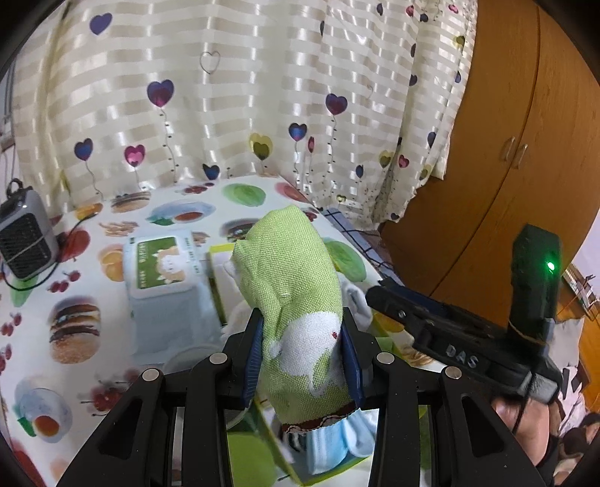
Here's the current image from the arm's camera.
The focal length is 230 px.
Q: Which has more distance from the camera: the spot at pixel (114, 215) or the spot at pixel (277, 278)? Tell me briefly.
A: the spot at pixel (114, 215)
Q: Which has more distance from the camera: the spot at pixel (461, 296) or the spot at pixel (194, 130)? Tell me briefly.
A: the spot at pixel (461, 296)
Q: Which has more distance from the camera: the spot at pixel (405, 276) or the spot at pixel (288, 340)? Tell me briefly.
A: the spot at pixel (405, 276)
Q: The spot at pixel (128, 276) is how far from the camera? Tell me briefly.
A: The camera is 18.0 cm from the spot at pixel (128, 276).
